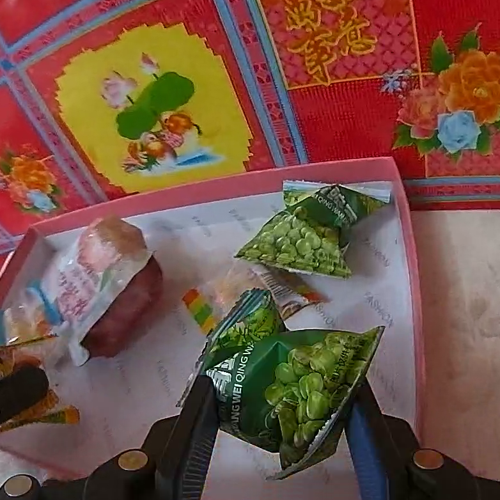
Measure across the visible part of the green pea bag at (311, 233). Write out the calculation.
Actual span ≈ 4.5 cm
Endpoints: (306, 272), (318, 183)
Span in the image = √((318 - 306)² + (272 - 183)²) = 90 px
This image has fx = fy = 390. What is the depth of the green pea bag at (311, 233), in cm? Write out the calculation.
Depth = focal length × actual span / span in the image = 390 × 4.5 / 90 = 19.5 cm
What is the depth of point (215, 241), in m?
0.24
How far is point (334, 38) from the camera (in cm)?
15.3
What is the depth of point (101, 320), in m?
0.19
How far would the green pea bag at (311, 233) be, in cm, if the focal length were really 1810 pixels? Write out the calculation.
Depth = focal length × actual span / span in the image = 1810 × 4.5 / 90 = 90.5 cm
